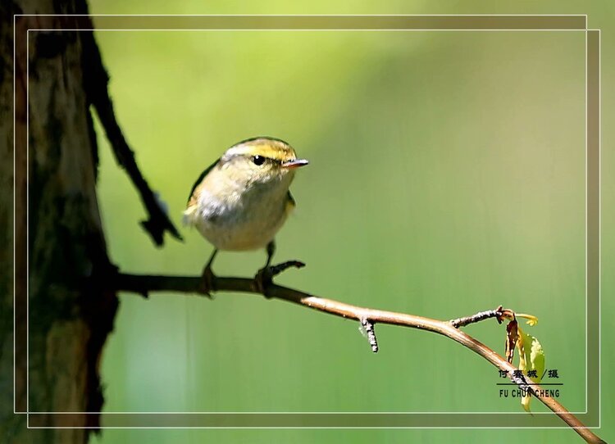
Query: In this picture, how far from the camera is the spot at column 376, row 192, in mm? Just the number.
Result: 335
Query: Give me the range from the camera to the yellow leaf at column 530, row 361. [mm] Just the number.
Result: 297
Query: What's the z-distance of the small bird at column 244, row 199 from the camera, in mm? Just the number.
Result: 347
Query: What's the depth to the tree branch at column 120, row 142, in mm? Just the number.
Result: 330
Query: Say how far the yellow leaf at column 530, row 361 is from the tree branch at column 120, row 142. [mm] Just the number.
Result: 159
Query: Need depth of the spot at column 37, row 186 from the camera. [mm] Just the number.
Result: 322
